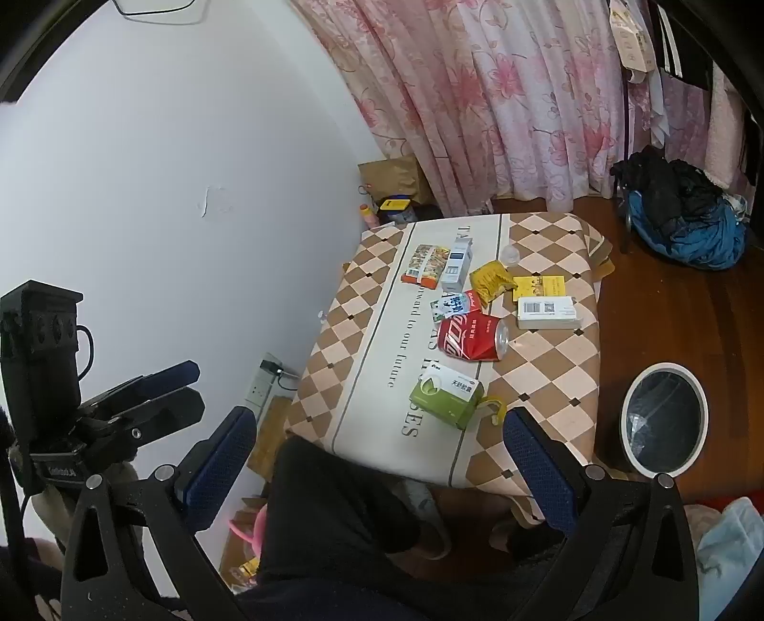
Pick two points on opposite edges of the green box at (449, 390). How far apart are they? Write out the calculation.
Actual size ~ 7.1 cm
Edges: (436, 417), (458, 372)
Size in the image = sqrt((458 - 436)**2 + (417 - 372)**2) = 50 px
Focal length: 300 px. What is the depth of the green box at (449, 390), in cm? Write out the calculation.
Depth = focal length * actual size / size in the image = 300 * 7.1 / 50 = 42.6 cm
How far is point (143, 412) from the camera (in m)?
0.102
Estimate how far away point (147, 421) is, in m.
0.100
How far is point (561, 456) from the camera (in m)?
0.075
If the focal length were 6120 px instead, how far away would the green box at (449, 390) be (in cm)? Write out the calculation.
Depth = focal length * actual size / size in the image = 6120 * 7.1 / 50 = 869.0 cm
